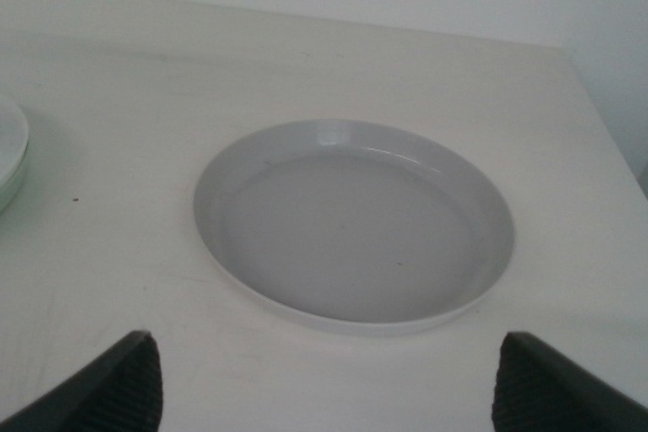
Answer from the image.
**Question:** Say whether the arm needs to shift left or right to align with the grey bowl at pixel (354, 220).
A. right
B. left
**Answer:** A.

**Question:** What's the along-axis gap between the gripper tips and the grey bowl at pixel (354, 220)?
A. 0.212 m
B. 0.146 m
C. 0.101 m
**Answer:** A.

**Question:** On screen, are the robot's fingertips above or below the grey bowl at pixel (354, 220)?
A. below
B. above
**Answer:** A.

